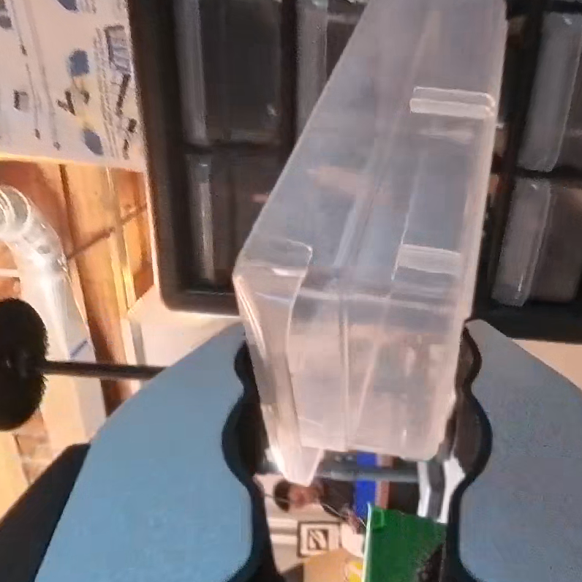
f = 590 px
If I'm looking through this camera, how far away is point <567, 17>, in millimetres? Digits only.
222
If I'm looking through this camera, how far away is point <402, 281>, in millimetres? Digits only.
99
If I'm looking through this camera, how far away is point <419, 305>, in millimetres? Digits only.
96
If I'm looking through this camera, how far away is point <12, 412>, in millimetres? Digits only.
1875
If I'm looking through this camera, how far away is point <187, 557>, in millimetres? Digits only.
71
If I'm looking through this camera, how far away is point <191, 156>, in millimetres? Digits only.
265
